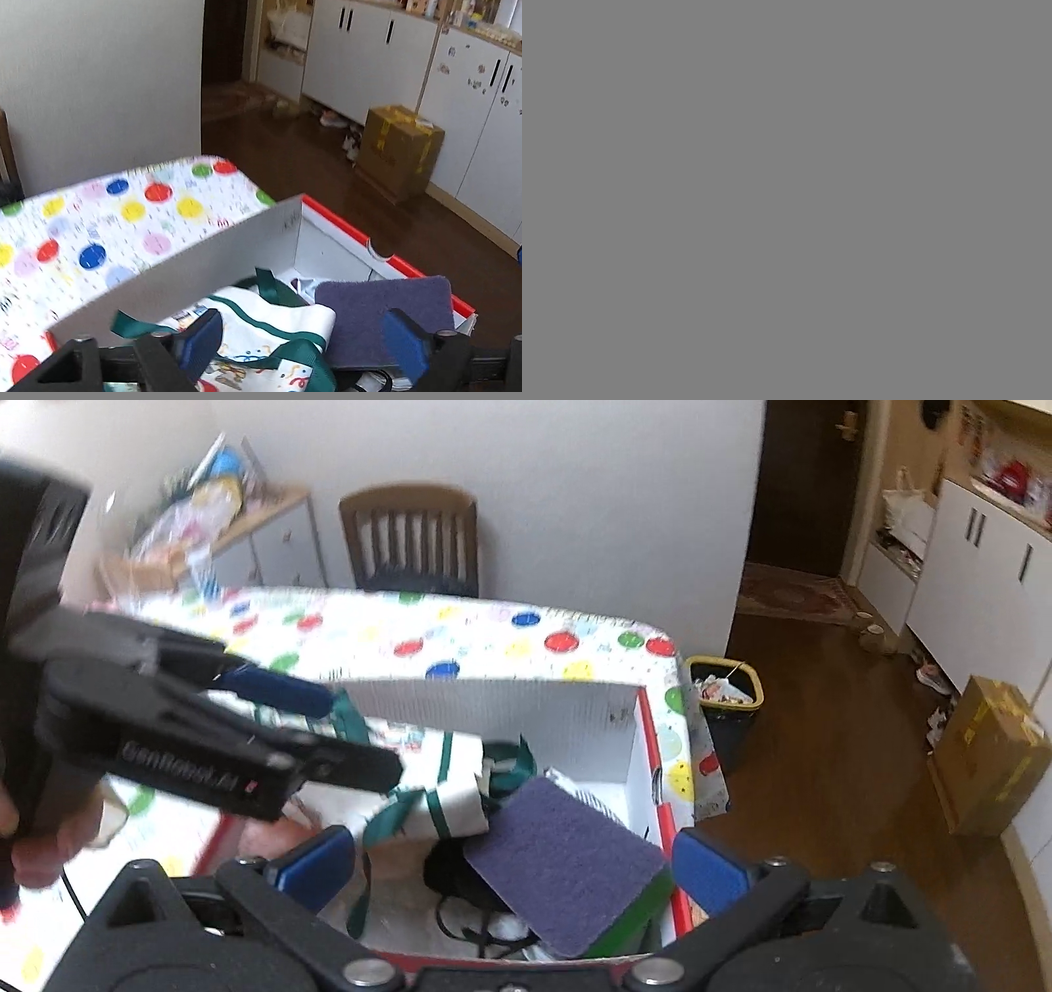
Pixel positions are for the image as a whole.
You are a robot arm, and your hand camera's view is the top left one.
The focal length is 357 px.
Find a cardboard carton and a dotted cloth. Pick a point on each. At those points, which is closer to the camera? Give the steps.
Cardboard carton: pixel (398, 151), depth ≈ 167.7 cm
Dotted cloth: pixel (71, 236), depth ≈ 39.5 cm
Comparison: 39.5 < 167.7
Closer: dotted cloth
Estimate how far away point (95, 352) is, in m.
0.079
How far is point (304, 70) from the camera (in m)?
2.359
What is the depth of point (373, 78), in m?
1.939
